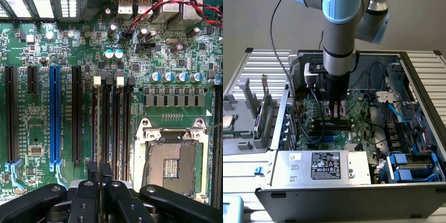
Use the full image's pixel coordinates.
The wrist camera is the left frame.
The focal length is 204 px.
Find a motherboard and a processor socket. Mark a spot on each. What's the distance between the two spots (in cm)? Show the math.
Motherboard: pixel (35, 119), depth ≈ 19.8 cm
Processor socket: pixel (172, 163), depth ≈ 20.4 cm
Gap in the image plane ≈ 14.4 cm
Depth gap = 20.4 − 19.8 = 0.6 cm
Distance = √(gap in the image plane² + depth gap²) = √(14.4² + 0.6²) = 14.4 cm
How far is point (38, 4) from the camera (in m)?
0.160
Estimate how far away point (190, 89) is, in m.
0.202
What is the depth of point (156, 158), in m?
0.203
